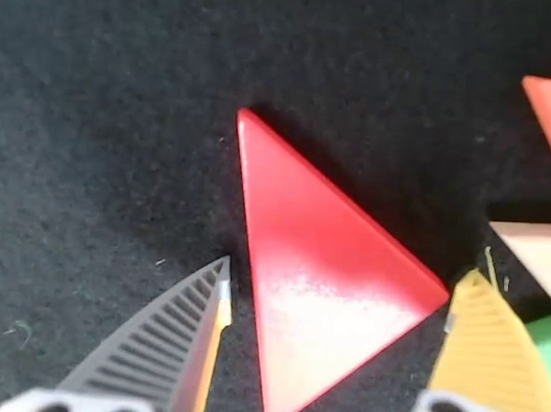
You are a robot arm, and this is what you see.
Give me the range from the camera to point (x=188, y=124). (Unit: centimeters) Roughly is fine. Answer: 10
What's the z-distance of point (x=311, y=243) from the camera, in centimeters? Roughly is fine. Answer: 11
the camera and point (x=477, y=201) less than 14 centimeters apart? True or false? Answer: True
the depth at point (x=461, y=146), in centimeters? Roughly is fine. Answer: 10
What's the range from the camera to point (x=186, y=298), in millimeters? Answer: 103
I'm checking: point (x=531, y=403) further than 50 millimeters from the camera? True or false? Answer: True
